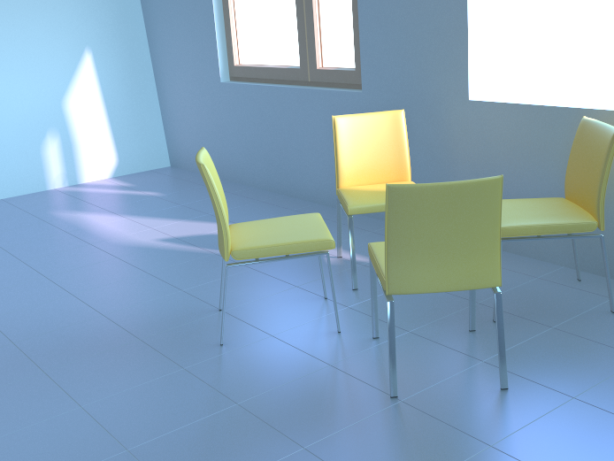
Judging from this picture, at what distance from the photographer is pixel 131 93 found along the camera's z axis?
6.12m

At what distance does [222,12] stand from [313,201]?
152cm

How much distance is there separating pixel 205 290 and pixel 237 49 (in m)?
2.36

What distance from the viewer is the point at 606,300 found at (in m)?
3.14

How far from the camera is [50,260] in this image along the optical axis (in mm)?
4142

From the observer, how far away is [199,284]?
3.63 m

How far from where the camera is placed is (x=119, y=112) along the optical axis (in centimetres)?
607

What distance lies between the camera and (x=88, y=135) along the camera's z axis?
19.4 feet

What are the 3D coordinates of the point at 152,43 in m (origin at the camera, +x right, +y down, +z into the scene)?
(-1.21, -1.47, 6.12)

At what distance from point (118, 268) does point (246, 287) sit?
0.78m

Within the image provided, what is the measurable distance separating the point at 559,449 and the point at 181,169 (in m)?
4.49

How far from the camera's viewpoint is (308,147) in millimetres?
4825

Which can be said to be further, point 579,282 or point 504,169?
point 504,169

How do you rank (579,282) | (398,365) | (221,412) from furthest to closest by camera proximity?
1. (579,282)
2. (398,365)
3. (221,412)

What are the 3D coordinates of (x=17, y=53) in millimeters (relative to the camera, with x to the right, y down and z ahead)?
(-2083, -1272, 5575)

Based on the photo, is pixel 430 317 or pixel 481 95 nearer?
pixel 430 317

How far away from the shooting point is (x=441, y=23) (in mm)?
3762

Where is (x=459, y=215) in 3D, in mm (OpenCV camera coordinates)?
(454, -45, 2347)

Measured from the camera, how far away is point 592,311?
120 inches

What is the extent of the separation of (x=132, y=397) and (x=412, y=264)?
104 cm

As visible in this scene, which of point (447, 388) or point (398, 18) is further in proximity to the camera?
point (398, 18)

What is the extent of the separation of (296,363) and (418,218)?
0.76m

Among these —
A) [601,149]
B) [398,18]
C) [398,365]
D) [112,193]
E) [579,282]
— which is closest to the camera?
[398,365]
